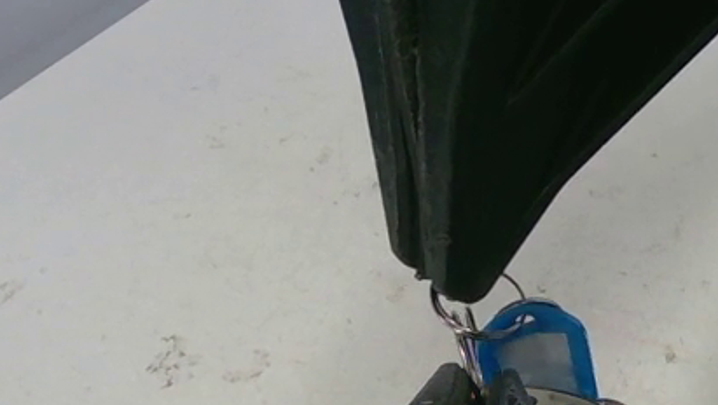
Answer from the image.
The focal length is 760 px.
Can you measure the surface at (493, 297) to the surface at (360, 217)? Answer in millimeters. About 116 mm.
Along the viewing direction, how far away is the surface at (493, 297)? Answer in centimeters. About 40.8 cm.
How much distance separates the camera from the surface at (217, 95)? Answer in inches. About 25.8 in.
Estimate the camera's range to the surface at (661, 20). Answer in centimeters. About 12.1 cm.
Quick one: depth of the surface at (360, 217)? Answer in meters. About 0.490 m.
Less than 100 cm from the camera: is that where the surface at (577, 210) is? Yes.
